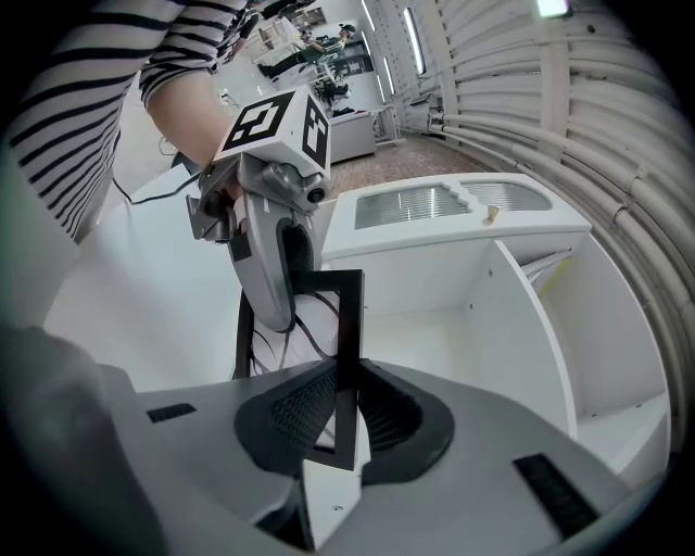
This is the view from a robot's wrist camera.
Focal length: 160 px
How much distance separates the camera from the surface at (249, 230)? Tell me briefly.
The camera sees the surface at (249, 230) at a depth of 9.7 centimetres.
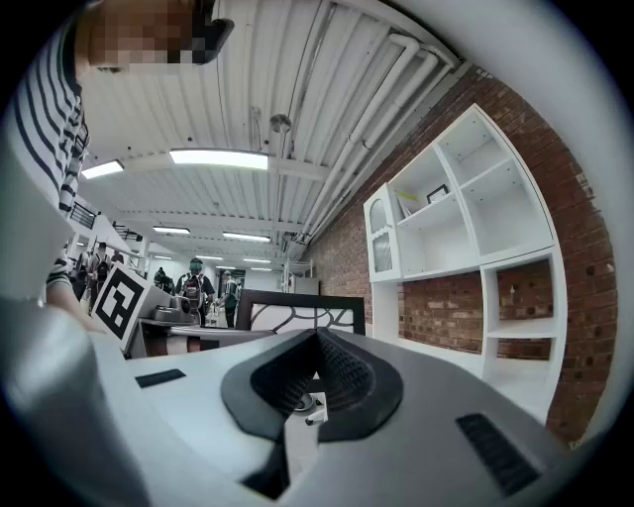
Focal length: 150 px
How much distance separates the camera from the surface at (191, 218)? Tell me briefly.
The camera sees the surface at (191, 218) at a depth of 299.6 centimetres.
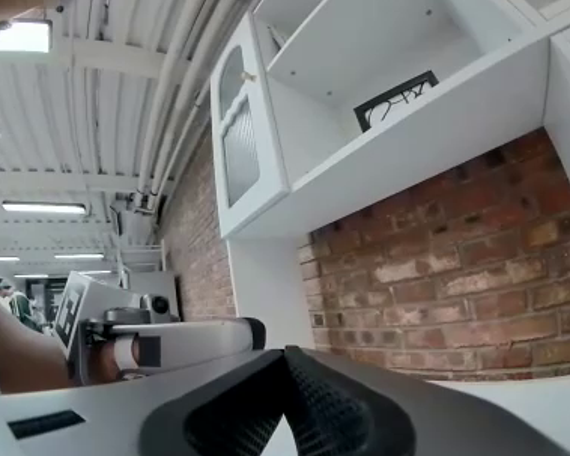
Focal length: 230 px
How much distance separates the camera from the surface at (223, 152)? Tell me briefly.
The camera sees the surface at (223, 152) at a depth of 62.7 centimetres.
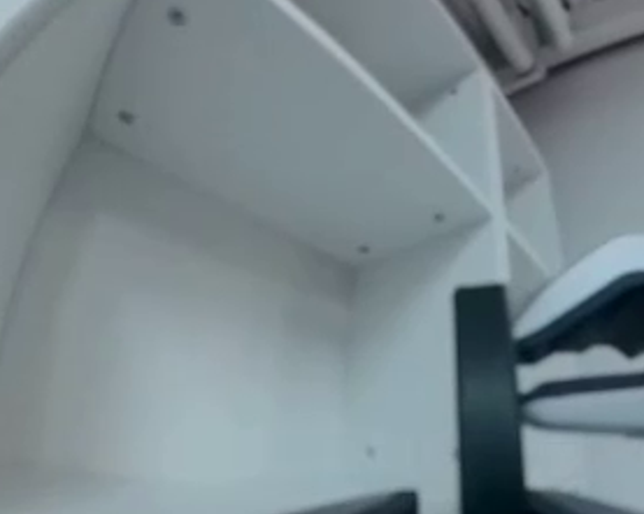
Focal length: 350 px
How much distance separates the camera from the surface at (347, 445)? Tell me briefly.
The camera sees the surface at (347, 445) at a depth of 42.6 centimetres.
